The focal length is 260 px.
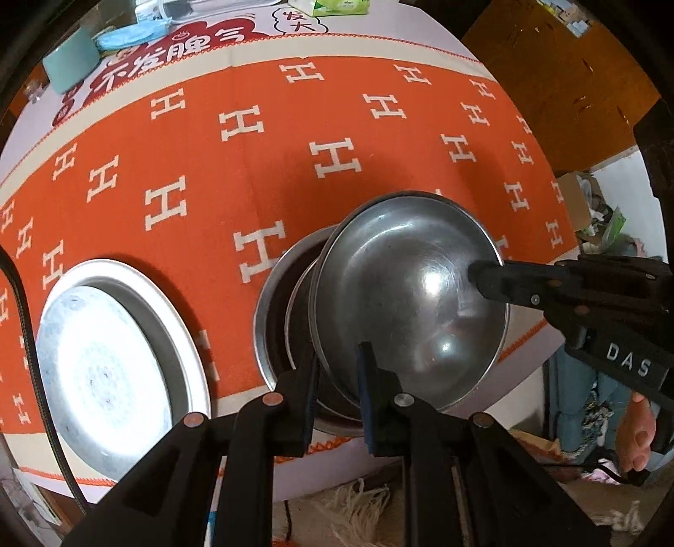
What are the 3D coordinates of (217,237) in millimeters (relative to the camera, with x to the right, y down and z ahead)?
(-101, -41, 204)

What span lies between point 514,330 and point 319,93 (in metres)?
0.370

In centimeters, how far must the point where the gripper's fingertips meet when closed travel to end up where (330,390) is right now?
4.2

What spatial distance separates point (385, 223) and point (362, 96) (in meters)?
0.238

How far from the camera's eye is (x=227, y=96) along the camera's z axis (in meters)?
0.221

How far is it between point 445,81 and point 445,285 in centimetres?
39.1

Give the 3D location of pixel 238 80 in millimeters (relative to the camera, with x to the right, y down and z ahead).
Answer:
(-119, -252, 226)

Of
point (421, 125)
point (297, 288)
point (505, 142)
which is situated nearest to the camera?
point (297, 288)

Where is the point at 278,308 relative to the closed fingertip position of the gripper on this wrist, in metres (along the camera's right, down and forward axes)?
(-0.035, -0.020, 0.029)

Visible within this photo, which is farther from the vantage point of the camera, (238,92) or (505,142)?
(505,142)

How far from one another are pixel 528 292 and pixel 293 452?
0.397ft

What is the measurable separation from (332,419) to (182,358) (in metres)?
0.121

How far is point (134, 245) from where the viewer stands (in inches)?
7.28

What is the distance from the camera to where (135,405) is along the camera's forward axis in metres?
0.157

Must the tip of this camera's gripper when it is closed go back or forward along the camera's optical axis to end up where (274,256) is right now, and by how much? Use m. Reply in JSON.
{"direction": "forward", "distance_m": 0.082}

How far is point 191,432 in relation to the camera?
59 millimetres

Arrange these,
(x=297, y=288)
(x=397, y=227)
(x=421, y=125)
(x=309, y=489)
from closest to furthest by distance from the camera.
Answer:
(x=397, y=227)
(x=297, y=288)
(x=309, y=489)
(x=421, y=125)

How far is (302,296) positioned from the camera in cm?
16.4

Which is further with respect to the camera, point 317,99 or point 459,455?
point 317,99

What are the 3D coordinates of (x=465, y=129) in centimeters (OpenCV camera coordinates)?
(18.5, -22.2, 28.6)

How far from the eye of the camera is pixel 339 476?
19.8 centimetres

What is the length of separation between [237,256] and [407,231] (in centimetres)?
14.1

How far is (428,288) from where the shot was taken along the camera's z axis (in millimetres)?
139

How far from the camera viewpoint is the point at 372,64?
0.890ft

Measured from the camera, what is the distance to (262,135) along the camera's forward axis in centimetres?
22.3

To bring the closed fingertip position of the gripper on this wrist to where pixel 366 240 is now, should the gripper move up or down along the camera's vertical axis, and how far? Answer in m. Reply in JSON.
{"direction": "up", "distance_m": 0.057}

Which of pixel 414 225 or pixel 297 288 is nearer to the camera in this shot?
pixel 414 225
